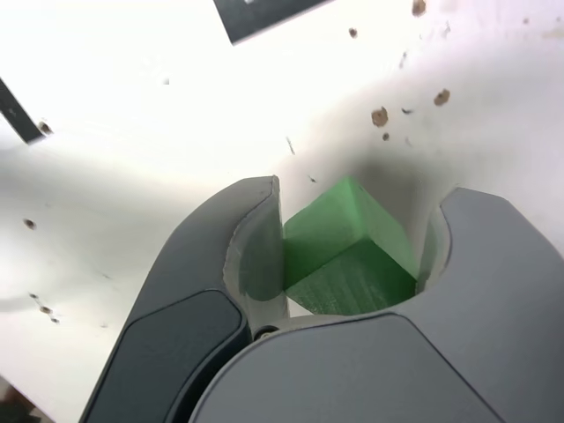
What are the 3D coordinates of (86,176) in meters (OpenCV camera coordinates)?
(-0.159, -0.029, 0.282)

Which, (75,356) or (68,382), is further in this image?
(68,382)

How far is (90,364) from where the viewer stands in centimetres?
41.8

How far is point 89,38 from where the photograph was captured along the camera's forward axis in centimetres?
22.7

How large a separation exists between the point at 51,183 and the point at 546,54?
1.209 ft

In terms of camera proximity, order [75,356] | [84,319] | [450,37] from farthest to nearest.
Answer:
[75,356] > [84,319] > [450,37]

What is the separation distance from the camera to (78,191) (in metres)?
0.29

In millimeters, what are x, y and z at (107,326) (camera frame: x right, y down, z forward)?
(-189, 126, 376)

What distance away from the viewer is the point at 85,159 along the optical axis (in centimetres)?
27.4

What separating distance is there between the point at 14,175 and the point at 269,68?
0.24m

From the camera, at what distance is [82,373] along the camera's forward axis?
430 millimetres

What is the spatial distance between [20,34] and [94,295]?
241 millimetres

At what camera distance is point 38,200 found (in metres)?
0.30

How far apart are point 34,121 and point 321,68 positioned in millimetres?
220

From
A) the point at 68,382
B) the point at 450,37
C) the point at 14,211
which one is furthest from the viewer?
the point at 68,382

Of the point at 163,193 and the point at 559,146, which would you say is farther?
the point at 163,193

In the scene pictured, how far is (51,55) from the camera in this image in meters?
0.24

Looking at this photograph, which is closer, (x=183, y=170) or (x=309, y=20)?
(x=309, y=20)

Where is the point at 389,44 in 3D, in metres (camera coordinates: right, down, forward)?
(0.067, -0.102, 0.208)

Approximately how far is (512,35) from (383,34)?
0.07 m

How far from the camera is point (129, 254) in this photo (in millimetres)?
319

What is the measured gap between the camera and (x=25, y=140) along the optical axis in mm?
271

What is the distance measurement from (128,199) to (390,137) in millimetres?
214
